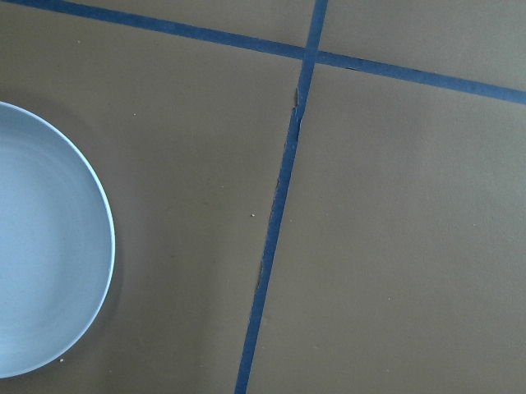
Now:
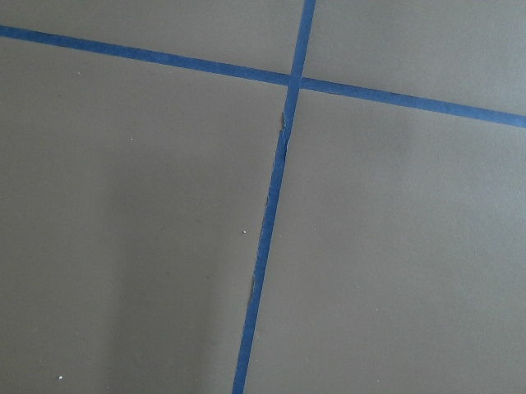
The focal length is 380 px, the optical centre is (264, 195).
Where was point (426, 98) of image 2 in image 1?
[451, 77]
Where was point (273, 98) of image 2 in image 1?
[286, 73]
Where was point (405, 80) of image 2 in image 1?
[429, 56]
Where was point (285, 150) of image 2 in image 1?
[298, 129]
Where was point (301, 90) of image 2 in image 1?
[316, 65]
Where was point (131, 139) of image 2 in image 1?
[134, 115]
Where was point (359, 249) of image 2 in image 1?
[373, 235]
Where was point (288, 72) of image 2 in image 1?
[304, 45]
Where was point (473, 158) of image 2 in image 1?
[498, 141]
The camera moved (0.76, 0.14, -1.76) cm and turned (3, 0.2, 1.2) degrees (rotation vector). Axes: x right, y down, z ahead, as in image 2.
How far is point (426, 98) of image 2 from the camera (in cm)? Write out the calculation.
Same point in image 1: (451, 77)
Lens distortion: small
Without the rotation = (451, 77) rotated by (-3, -0.2, -1.2) degrees = (444, 95)
Parallax in x = 444 - 426 = 18 px
Pixels from centre = 444 - 264 = 180 px
Depth = (focal length * move right - pixels from centre * move ahead) / parallax = (380 * 0.76 - 180 * (-1.76)) / 18 = (288.8 - (-316.8)) / 18 = 605.6 / 18 = 33.6 cm
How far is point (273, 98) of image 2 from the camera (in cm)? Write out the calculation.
Same point in image 1: (286, 73)
Lens distortion: small
Without the rotation = (286, 73) rotated by (-3, -0.2, -1.2) degrees = (282, 94)
Parallax in x = 282 - 273 = 9 px, too small to triangulate
Depth ≈ 33.8 cm
